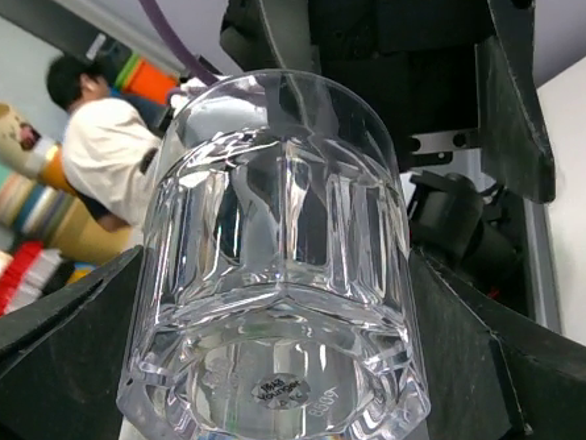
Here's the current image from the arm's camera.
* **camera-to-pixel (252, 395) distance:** 11.4 centimetres
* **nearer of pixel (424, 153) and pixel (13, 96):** pixel (424, 153)
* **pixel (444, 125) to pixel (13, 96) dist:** 274.9 centimetres
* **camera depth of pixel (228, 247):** 11.3 centimetres
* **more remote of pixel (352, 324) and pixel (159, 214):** pixel (159, 214)
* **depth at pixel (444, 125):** 22.1 centimetres
